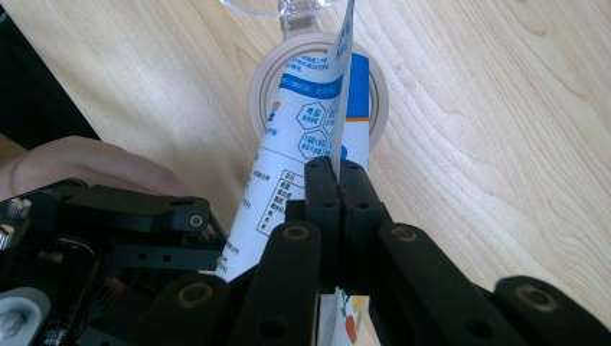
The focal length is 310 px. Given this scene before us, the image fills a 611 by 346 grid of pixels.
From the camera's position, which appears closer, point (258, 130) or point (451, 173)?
point (258, 130)

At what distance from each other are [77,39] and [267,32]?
0.16m

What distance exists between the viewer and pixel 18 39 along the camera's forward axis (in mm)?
273

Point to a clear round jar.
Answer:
(304, 45)

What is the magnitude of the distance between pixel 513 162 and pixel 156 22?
0.33 m

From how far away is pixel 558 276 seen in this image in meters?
0.28

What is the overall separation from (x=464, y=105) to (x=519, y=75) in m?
0.05

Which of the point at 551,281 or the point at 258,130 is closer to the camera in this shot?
the point at 258,130

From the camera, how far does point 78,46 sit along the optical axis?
0.26 meters

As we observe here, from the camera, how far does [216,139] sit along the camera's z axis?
0.874ft

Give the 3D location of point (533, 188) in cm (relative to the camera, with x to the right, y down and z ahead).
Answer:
(20.4, 1.4, 27.7)

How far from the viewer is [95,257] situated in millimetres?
124

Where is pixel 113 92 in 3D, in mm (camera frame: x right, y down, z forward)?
(-161, -67, 262)

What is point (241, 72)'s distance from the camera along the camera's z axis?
0.861 ft

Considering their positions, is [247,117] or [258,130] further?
[247,117]

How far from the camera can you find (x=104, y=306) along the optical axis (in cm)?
11.9

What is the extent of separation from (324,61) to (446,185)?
172mm

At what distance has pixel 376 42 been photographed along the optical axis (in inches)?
10.37
